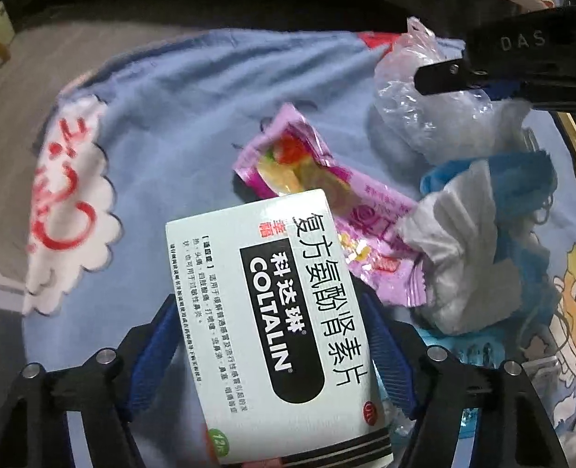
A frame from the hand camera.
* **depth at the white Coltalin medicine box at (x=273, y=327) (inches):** 3.9
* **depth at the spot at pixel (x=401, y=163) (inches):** 6.6
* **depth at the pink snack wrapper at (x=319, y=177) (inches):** 5.6
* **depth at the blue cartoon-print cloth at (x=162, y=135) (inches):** 5.9
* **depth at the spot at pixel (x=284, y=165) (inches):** 5.7
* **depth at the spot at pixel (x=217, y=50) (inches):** 6.6
